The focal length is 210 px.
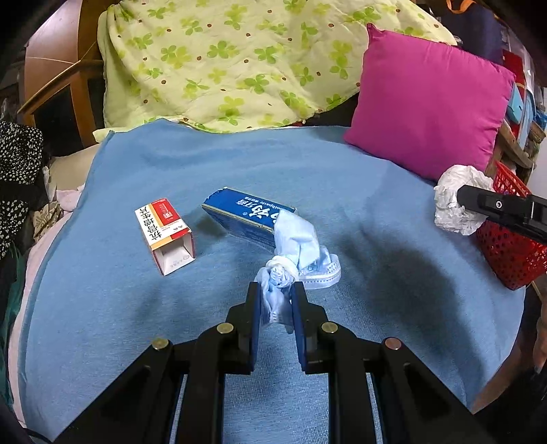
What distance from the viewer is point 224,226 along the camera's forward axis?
0.23m

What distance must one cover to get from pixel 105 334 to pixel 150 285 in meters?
0.08

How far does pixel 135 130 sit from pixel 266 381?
0.62 m

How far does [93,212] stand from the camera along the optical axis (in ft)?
0.99

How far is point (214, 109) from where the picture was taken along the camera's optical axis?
0.63 meters

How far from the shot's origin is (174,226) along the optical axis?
0.21 m

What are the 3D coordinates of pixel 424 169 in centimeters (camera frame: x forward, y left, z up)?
(36.0, -33.4, 14.5)

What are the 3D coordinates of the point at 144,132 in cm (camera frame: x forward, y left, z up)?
(43.2, 34.1, 27.1)

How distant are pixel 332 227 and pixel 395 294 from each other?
111mm

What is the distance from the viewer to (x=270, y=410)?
0.12 meters

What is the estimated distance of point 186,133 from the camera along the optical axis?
48.7cm

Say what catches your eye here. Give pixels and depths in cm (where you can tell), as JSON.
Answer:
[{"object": "red mesh basket", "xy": [509, 246]}, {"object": "crumpled blue face mask", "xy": [297, 249], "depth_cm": 13.1}, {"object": "green clover quilt", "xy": [239, 61], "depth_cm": 63.9}, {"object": "magenta pillow", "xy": [427, 106], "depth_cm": 27.6}, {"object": "blue blanket", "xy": [137, 307], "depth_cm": 17.7}, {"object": "blue toothpaste box", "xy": [244, 213], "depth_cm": 19.3}]

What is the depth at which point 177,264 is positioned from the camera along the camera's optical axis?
0.741 ft

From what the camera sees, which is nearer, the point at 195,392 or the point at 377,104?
the point at 195,392

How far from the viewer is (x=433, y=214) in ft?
0.93

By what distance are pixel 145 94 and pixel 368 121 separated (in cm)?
83.5

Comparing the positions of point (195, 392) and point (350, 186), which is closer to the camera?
point (195, 392)

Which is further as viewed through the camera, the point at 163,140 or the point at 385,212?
the point at 163,140
